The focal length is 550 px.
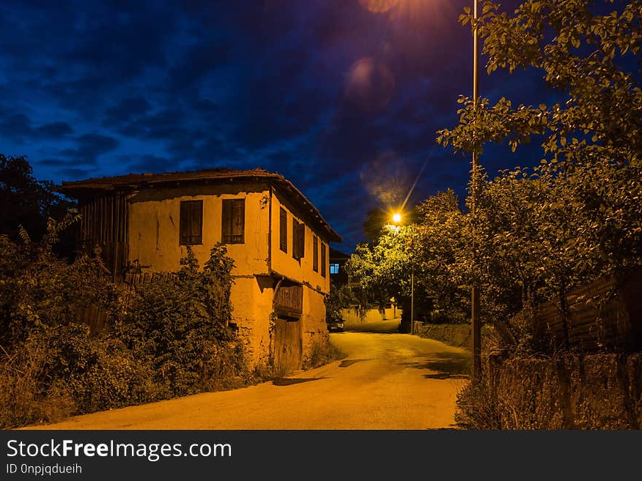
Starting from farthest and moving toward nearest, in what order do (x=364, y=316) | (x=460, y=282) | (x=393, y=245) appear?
(x=364, y=316), (x=393, y=245), (x=460, y=282)

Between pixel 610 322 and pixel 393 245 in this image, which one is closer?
pixel 610 322

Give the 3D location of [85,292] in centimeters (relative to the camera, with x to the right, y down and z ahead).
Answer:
(-635, 140, 1490)

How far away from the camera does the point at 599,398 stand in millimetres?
6590

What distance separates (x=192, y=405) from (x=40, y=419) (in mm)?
3110

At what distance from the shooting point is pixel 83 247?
20.0m

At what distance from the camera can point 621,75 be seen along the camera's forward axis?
6277 millimetres

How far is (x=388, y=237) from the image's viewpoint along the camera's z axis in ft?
147

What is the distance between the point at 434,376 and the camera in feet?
59.2

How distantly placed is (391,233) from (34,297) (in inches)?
1342

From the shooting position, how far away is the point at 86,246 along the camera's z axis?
20.0 meters

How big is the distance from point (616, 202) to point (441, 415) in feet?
20.1

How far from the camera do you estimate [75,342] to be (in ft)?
40.7

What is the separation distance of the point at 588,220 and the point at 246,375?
12709 millimetres

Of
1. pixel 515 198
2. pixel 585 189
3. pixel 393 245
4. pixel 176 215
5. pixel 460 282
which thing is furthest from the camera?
pixel 393 245

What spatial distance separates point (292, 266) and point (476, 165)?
993 centimetres

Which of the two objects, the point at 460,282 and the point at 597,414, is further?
the point at 460,282

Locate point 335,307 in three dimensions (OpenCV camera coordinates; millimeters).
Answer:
(1233, 5749, 47656)

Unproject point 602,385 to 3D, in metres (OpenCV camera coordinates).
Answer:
(3.36, 1.73, 6.59)

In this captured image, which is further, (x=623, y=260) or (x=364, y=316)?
(x=364, y=316)

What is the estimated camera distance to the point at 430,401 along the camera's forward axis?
12648 millimetres
